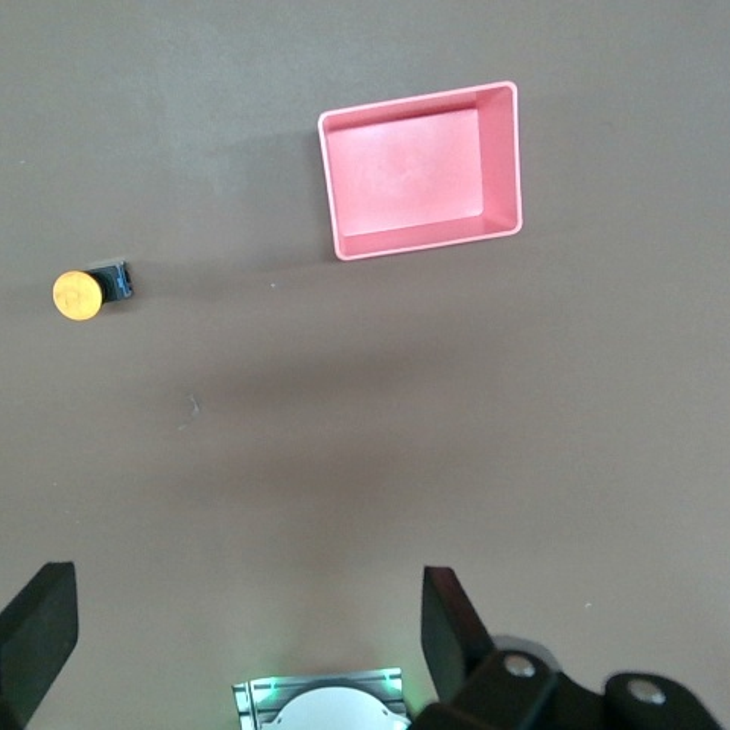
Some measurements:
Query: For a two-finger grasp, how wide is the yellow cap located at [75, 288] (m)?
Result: Probably around 0.037 m.
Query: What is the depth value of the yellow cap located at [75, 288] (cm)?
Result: Depth: 45.6 cm.
